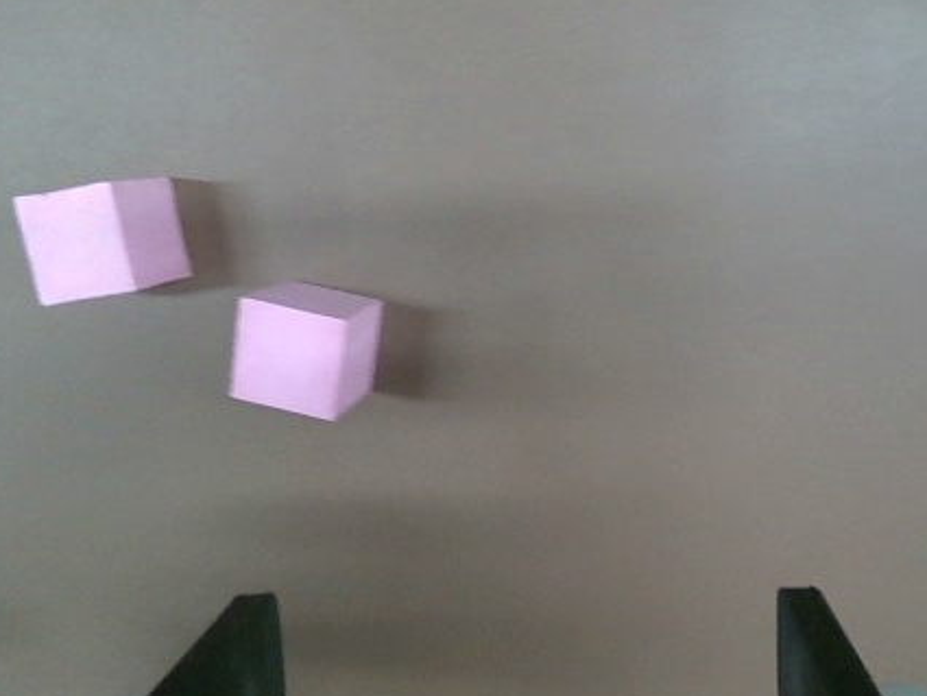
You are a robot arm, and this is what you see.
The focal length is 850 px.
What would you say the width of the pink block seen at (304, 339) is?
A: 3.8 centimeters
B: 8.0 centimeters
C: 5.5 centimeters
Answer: B
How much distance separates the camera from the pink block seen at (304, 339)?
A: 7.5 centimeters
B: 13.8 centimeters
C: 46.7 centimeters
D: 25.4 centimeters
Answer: C
